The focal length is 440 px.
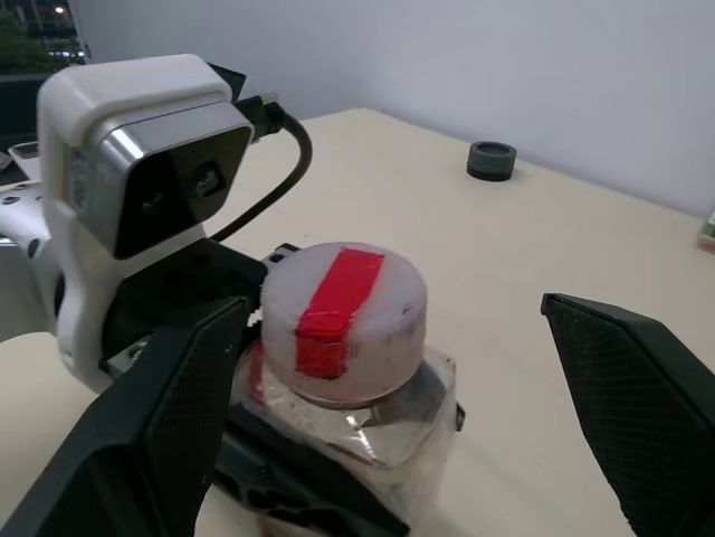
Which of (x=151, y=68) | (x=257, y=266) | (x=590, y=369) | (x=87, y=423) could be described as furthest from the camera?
(x=257, y=266)

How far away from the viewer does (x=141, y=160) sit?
104 mm

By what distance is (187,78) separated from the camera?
121 millimetres

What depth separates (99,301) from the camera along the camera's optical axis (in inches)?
5.69

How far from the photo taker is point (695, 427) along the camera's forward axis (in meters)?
0.060

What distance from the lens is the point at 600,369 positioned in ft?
0.265

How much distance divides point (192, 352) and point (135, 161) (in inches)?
2.22

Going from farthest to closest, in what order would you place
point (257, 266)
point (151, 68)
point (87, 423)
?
point (257, 266), point (151, 68), point (87, 423)

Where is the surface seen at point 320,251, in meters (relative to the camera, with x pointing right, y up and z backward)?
(-0.009, 0.004, -0.118)

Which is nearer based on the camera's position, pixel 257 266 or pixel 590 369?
pixel 590 369

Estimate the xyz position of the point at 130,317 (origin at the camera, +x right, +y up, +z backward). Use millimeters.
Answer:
(-73, -16, -144)

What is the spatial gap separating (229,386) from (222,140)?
0.071 metres

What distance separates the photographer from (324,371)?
0.317ft

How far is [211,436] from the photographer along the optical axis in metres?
0.077

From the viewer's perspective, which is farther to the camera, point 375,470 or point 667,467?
point 375,470

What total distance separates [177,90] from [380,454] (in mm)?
106

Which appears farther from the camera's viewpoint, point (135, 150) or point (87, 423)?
point (135, 150)

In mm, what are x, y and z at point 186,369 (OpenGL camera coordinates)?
(-26, -16, -69)

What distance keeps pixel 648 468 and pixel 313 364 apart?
6.2 cm

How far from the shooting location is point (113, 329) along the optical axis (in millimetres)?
150

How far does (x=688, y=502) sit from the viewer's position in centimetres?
6.2
